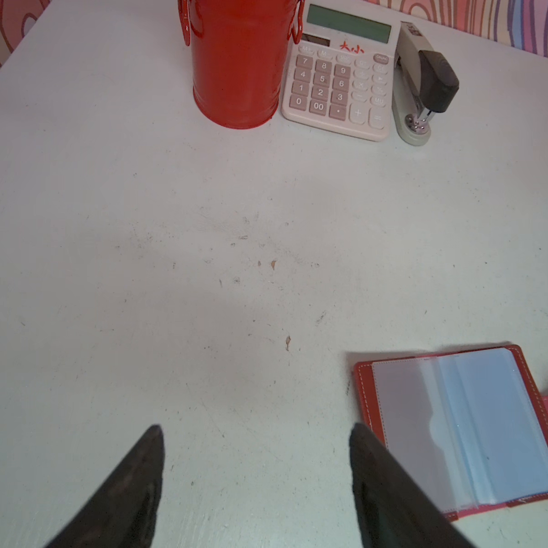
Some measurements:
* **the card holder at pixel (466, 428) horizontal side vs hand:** right
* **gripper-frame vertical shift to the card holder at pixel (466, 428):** down by 12 centimetres
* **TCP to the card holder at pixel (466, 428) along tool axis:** 9 centimetres
